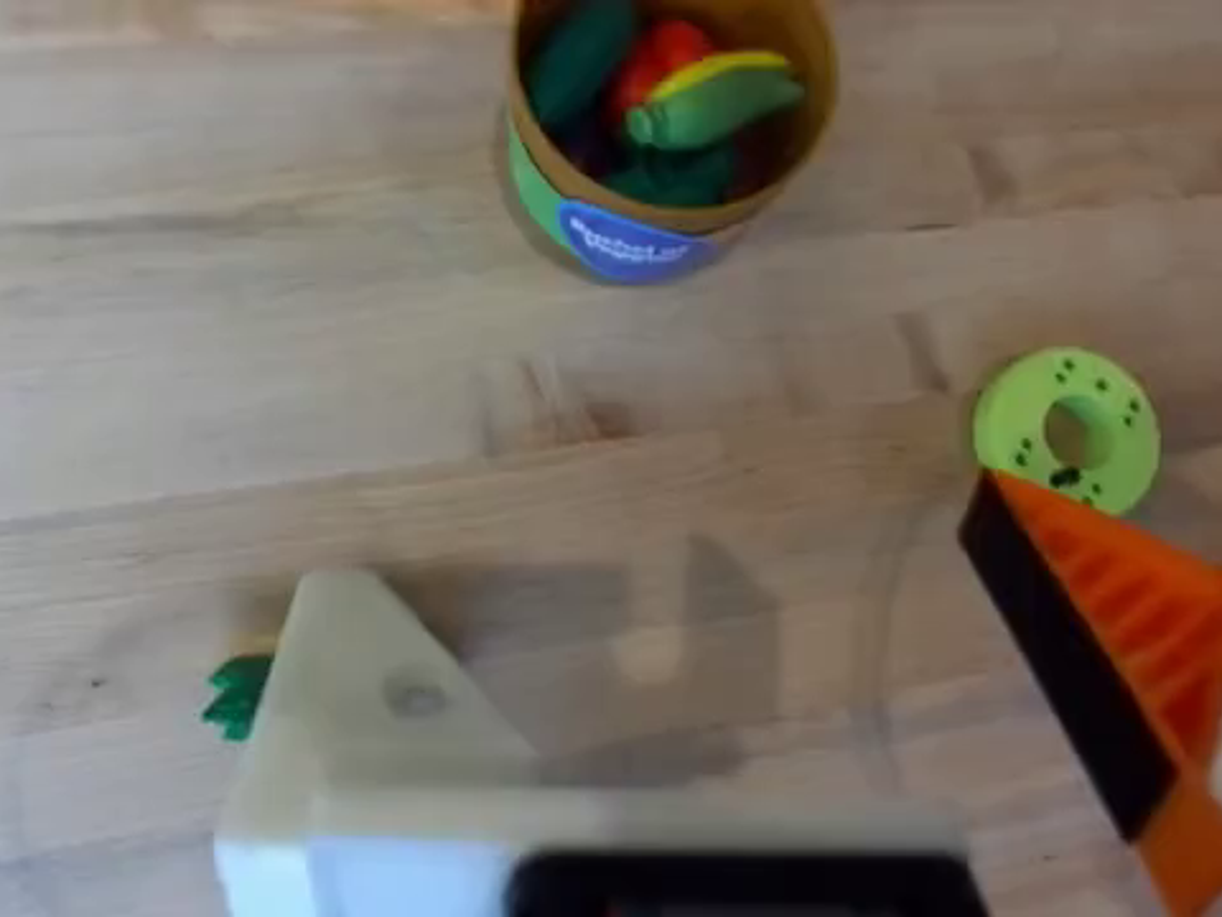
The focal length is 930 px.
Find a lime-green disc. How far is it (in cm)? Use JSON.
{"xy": [1062, 378], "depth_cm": 45.5}
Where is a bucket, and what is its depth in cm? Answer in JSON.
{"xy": [637, 243], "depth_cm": 39.2}
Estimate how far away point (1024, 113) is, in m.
0.503
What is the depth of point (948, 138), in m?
0.495
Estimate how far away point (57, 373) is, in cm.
41.7
